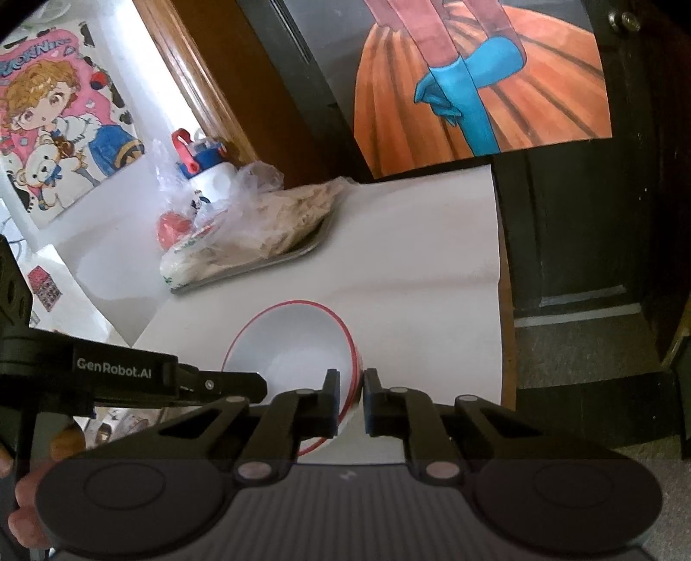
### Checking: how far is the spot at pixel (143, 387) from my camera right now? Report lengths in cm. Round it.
11 cm

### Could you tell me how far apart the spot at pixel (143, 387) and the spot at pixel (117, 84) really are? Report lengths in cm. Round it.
63 cm

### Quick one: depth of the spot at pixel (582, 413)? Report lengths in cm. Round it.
64 cm

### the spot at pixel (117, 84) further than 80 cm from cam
no

